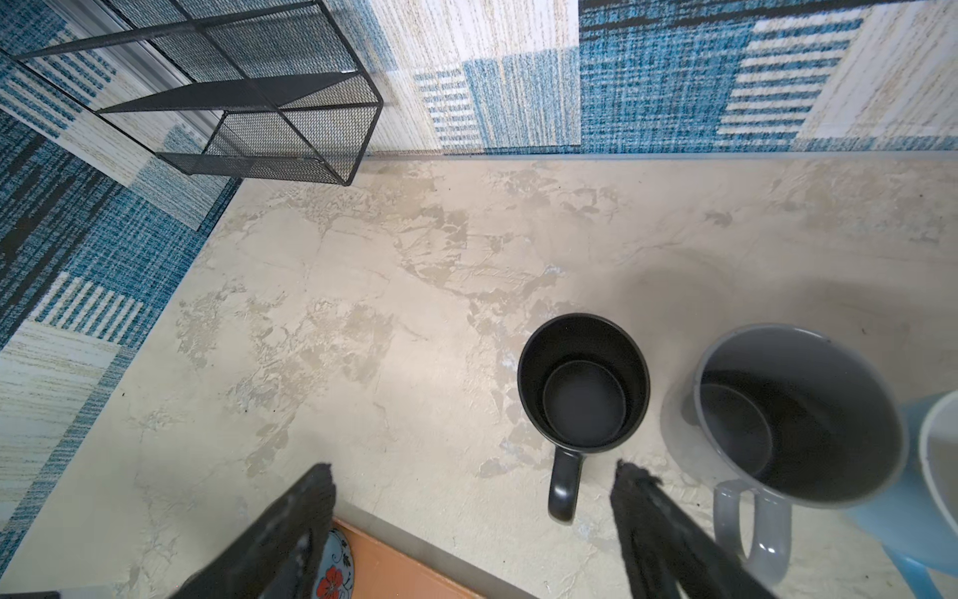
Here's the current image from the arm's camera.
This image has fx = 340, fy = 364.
[request] Operator check: the black mug seen at (584, 373) left or right of TCP? Answer in a sentence.
[reply] In this image, the black mug seen at (584, 373) sits on the gripper's right.
[request] In a straight line, how far is the grey mug seen at (783, 423) from the fingertips? Answer in a sentence.
[reply] The separation between the fingertips and the grey mug seen at (783, 423) measures 26.0 centimetres.
[request] The handle seen at (567, 466), left or right of the fingertips, and how much? Answer in a sentence.
[reply] The lateral move that lines the hand up with the handle seen at (567, 466) is 6.0 centimetres right.
[request] If the hand keeps moving straight where it points, how far until the fingertips are level with the handle seen at (567, 466)? Answer in a sentence.
[reply] Along the gripper's pointing direction, the handle seen at (567, 466) lies ahead of the fingertips by 8.1 centimetres.
